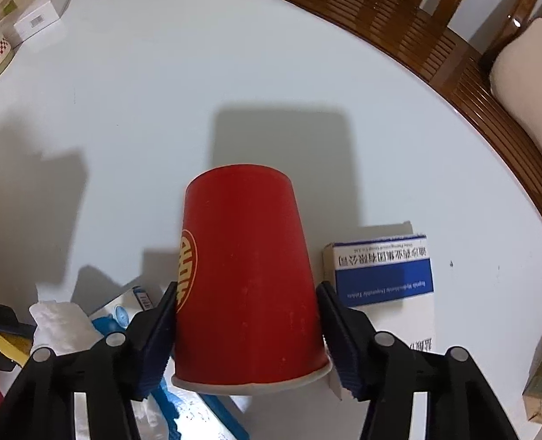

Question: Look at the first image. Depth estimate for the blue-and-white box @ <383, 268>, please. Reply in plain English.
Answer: Maybe 0.127 meters.

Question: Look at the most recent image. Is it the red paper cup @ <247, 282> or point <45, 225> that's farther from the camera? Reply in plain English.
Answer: Point <45, 225>, it's more distant.

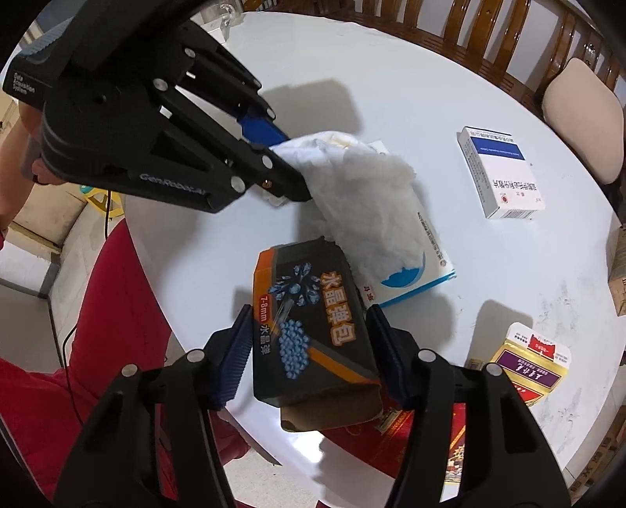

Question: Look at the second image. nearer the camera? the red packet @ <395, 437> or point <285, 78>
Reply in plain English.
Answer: the red packet @ <395, 437>

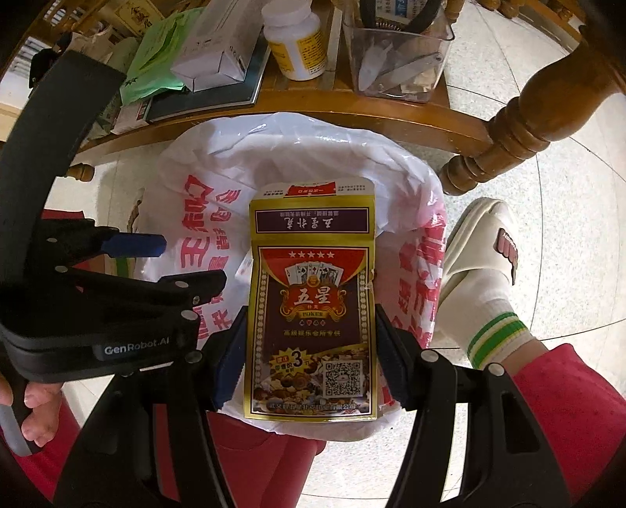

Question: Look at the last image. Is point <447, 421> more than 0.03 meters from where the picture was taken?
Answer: Yes

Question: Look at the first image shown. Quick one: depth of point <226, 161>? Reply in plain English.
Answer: It's about 0.161 meters away.

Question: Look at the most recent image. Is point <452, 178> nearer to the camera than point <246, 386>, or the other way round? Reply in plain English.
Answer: Should be point <246, 386>.

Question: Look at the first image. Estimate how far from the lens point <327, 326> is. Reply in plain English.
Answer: I'd estimate 0.089 meters.

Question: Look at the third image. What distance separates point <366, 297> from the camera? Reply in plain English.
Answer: Close to 0.105 meters.

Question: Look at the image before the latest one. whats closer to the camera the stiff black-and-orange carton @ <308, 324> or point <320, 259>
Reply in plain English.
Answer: The stiff black-and-orange carton @ <308, 324> is closer.

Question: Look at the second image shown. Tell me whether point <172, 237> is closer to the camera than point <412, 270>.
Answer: No

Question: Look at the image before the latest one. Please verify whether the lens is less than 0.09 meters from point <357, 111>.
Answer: No

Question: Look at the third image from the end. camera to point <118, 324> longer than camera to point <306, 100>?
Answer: No

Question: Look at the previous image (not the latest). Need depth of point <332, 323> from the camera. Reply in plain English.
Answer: The camera is 0.096 meters from point <332, 323>.

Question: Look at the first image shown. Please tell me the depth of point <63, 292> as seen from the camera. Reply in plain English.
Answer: Roughly 0.133 meters.

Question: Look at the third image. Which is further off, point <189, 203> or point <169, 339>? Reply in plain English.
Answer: My answer is point <189, 203>.

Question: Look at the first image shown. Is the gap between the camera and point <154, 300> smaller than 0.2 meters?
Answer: Yes

